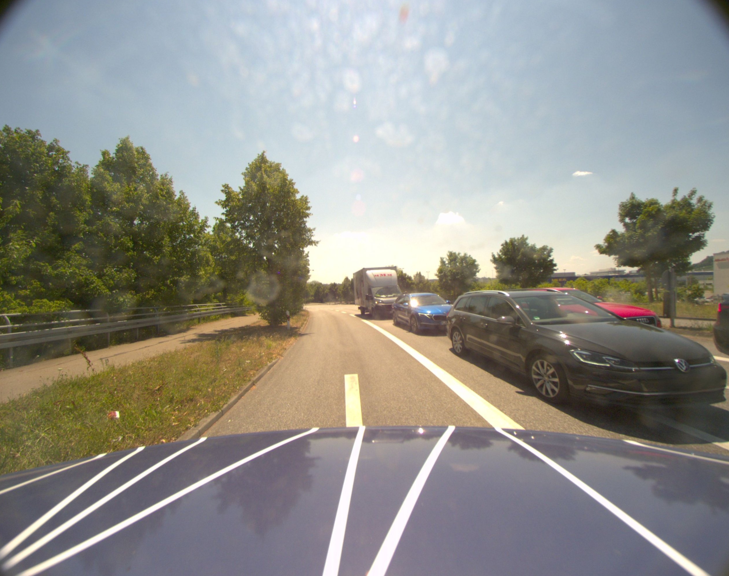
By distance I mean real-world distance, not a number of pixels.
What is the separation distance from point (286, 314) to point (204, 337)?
338cm

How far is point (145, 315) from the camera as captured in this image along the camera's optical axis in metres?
10.8

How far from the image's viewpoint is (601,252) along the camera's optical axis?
20.8m

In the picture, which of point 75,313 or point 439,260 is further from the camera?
point 439,260

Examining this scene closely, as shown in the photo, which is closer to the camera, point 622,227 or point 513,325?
point 513,325

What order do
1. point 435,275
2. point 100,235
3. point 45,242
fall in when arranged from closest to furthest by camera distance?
point 45,242 → point 100,235 → point 435,275

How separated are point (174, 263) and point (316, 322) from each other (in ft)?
26.4

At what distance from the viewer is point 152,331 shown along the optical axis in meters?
11.3

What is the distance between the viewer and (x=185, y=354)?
677 cm

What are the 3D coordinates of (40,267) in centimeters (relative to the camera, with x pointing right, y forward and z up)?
(-960, 779, 61)

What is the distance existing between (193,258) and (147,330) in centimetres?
390

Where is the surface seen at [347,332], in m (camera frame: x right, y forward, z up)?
(-0.77, 11.75, -1.98)

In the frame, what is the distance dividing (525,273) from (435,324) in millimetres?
30012

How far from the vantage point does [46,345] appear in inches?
258

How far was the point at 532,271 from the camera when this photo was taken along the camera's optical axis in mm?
32708

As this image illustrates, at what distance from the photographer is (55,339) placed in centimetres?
685

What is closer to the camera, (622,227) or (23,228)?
(23,228)

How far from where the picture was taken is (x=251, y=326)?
14.6m

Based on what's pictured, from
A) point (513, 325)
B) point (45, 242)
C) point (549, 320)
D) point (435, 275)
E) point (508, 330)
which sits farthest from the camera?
point (435, 275)

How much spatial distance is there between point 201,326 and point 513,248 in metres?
34.8

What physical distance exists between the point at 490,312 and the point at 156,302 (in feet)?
47.1

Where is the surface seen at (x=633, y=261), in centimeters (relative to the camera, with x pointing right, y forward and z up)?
(2017, 2000, 195)

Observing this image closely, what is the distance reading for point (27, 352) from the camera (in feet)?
22.7
